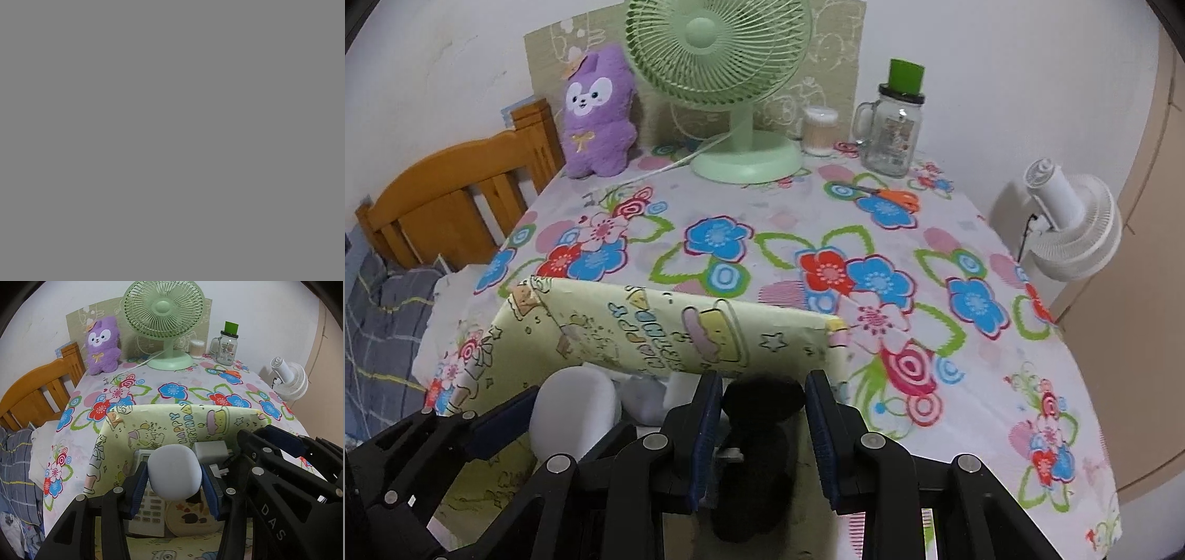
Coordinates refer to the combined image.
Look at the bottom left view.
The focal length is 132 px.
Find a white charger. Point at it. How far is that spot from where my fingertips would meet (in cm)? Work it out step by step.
Where the fingertips would meet: at (172, 465), depth ≈ 13.1 cm
White charger: at (210, 451), depth ≈ 16.7 cm
Forward = object depth − fingertip depth = 16.7 − 13.1 = 3.6 cm
Right of the fingertips ≈ 4.9 cm
Down from the fingertips ≈ -0.8 cm
Distance = √(forward² + right² + down²) = √(3.6² + 4.9² + (-0.8)²) = 6.1 cm
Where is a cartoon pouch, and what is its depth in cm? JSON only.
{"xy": [193, 519], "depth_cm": 12.7}
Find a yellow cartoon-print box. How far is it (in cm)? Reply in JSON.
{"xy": [171, 420], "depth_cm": 15.3}
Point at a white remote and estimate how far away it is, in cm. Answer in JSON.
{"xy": [148, 512], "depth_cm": 13.3}
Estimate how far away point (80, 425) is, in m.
0.249
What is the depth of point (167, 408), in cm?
14.4
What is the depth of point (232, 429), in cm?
16.7
